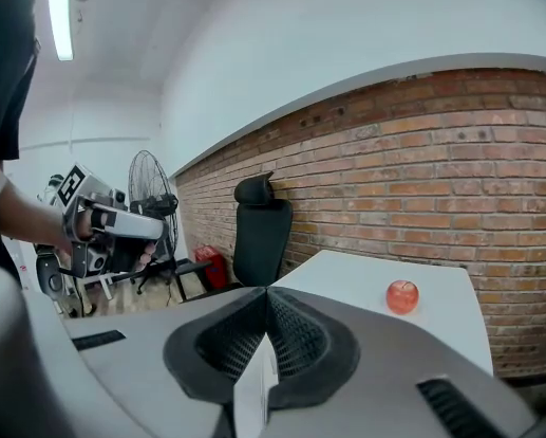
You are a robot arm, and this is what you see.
<question>At which pixel can you see the red ball, and how far away, in cm?</question>
<answer>(403,294), 29 cm</answer>
<question>checking depth order, the spot at (187,193) or the spot at (241,328) nearer the camera?</question>
<answer>spot at (241,328)</answer>
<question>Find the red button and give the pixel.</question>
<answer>Not in this picture</answer>
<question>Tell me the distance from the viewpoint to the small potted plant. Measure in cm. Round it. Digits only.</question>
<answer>Not visible</answer>
<question>What's the camera depth reading for the spot at (336,107)? Measure in cm. Round it. Digits only.</question>
<answer>59</answer>
